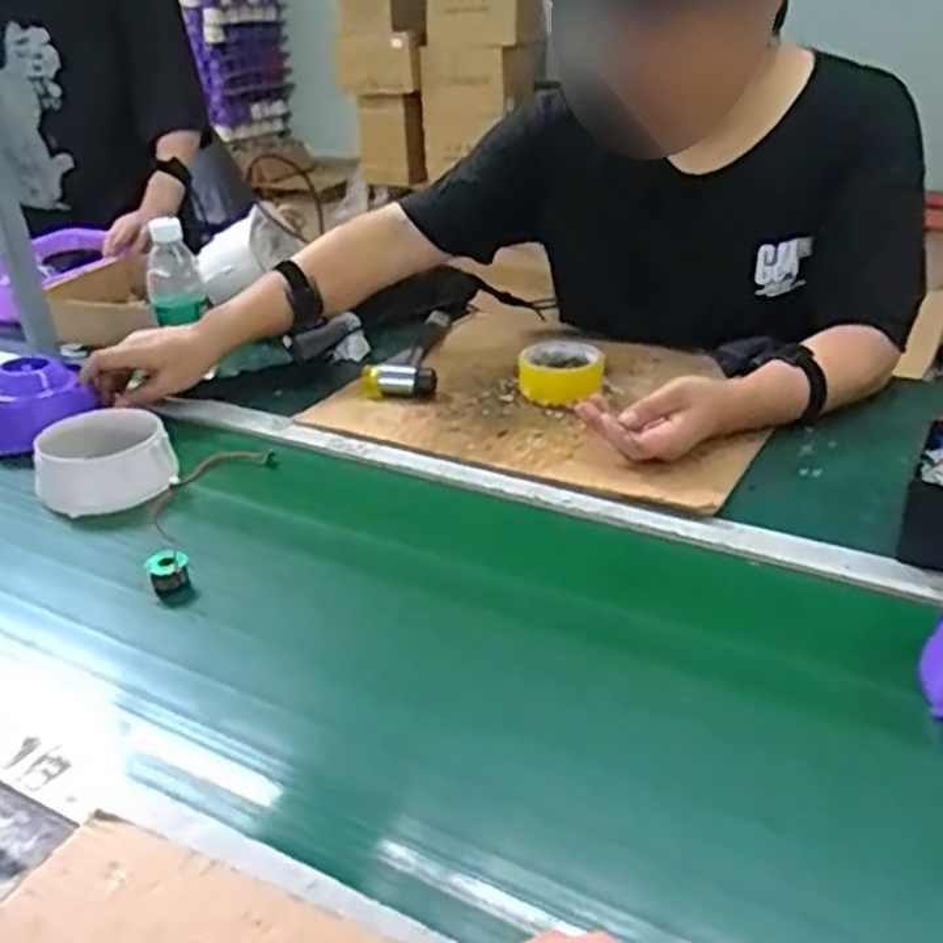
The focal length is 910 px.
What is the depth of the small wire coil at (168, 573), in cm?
72.3
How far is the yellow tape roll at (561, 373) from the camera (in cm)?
100.8
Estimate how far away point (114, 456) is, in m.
0.85
